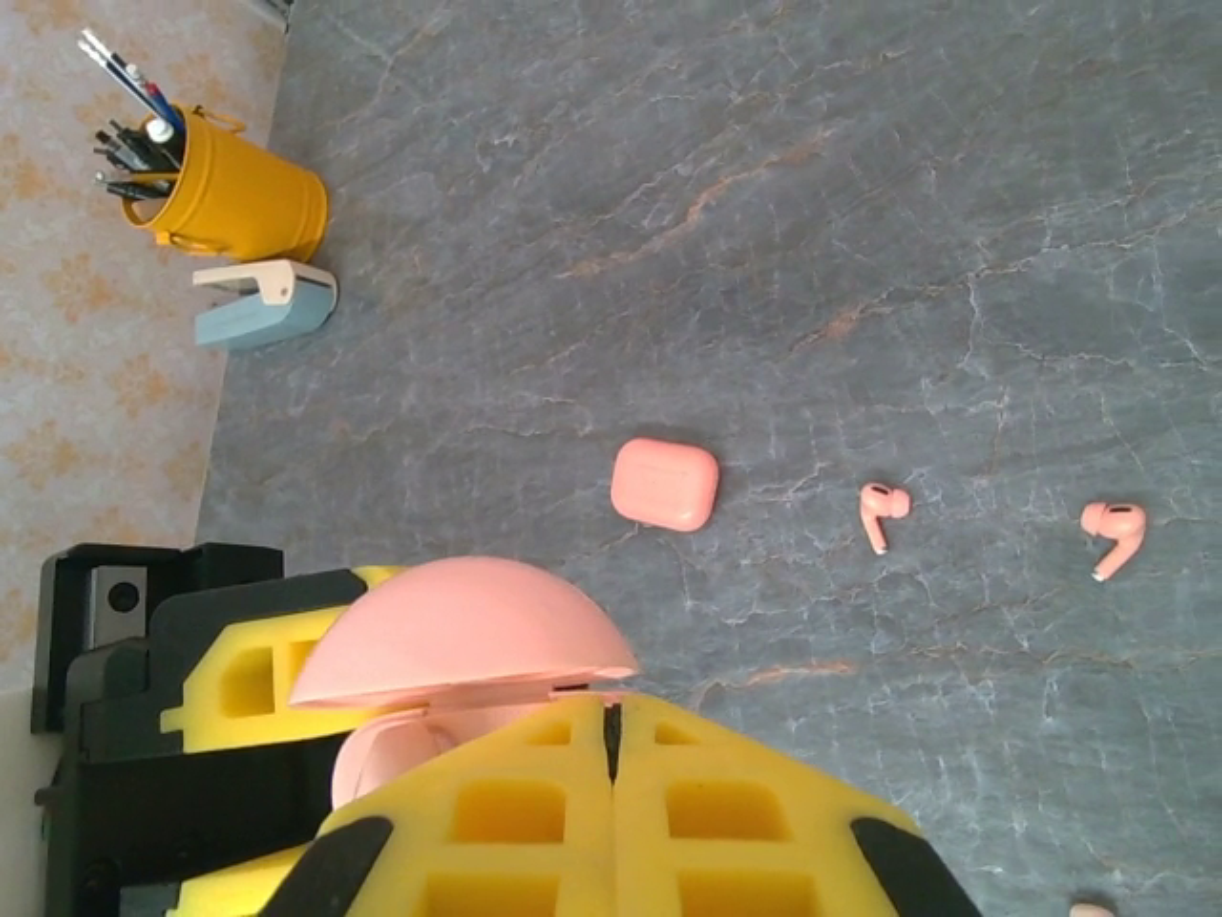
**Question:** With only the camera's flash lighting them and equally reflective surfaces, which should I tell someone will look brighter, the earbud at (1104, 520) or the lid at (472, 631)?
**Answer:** the lid

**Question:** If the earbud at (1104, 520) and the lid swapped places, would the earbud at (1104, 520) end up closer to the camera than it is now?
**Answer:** yes

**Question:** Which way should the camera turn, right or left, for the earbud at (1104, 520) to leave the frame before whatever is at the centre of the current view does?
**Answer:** left

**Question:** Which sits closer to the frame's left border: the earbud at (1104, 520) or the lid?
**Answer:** the lid

